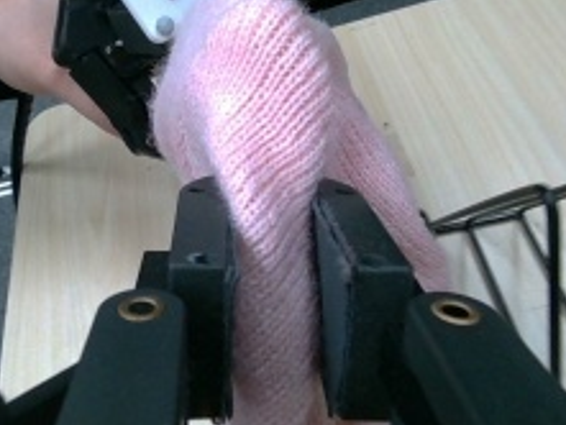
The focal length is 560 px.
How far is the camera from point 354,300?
75mm

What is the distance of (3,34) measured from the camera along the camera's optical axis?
26.0 centimetres

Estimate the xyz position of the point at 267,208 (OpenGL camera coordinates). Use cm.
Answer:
(-0.3, 0.1, -8.8)

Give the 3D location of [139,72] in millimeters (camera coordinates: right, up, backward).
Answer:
(-65, 64, -245)

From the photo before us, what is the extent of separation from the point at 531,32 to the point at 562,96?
0.07m

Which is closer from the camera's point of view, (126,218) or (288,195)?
(288,195)

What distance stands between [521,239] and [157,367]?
1.058 feet

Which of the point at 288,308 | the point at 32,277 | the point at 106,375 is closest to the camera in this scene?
the point at 106,375

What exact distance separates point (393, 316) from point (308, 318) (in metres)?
0.02

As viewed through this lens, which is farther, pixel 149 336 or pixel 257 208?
pixel 257 208

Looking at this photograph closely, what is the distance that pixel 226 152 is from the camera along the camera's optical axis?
89 millimetres

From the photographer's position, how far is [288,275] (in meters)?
0.09

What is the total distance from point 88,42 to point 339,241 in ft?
0.62

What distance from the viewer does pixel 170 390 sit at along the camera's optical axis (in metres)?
0.06

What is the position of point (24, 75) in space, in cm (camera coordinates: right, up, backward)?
(-13.1, 6.9, -26.4)

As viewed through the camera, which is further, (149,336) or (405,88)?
(405,88)

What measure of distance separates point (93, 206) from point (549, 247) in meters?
0.29

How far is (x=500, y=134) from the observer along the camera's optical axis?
385mm

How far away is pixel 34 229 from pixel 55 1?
7.75 inches

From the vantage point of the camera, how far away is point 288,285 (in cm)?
8.7

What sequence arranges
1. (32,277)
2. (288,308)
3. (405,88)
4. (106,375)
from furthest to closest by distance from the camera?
(405,88), (32,277), (288,308), (106,375)

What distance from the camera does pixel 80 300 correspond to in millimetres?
355

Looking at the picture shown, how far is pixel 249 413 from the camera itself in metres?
0.09
